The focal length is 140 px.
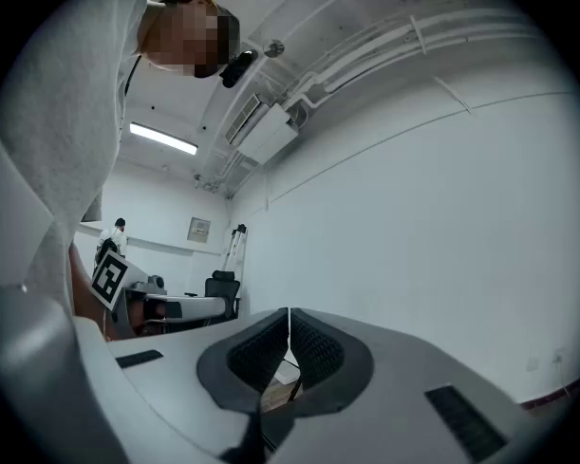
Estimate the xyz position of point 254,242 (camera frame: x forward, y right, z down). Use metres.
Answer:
(2.194, -0.548, 0.163)

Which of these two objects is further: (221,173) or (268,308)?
(221,173)

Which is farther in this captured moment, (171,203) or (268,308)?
(171,203)

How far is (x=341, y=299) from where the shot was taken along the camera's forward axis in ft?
3.320

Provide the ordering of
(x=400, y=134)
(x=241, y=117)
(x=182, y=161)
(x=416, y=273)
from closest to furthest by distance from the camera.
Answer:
(x=416, y=273)
(x=400, y=134)
(x=241, y=117)
(x=182, y=161)

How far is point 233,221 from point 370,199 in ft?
9.179

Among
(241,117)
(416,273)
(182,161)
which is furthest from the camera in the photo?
(182,161)

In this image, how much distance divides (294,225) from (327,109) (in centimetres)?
165.2

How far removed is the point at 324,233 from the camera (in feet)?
4.213

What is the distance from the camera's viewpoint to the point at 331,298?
3.517ft

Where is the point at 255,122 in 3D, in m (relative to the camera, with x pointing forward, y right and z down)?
(1.542, -0.427, -1.385)

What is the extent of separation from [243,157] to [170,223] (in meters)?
2.022

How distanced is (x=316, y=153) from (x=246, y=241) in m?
1.765

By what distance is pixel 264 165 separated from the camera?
238.9 cm

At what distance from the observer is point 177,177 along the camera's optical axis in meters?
2.704

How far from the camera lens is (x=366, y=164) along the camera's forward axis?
1098mm

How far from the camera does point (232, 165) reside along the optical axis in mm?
2498

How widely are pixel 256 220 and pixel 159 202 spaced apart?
2.266 m

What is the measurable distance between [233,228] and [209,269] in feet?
3.532

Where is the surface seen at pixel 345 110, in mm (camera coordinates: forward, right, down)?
(1403, 678, -1499)

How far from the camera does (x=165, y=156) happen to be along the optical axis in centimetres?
212.0

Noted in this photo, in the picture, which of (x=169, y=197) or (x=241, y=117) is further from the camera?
(x=169, y=197)

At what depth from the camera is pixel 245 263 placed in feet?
7.528
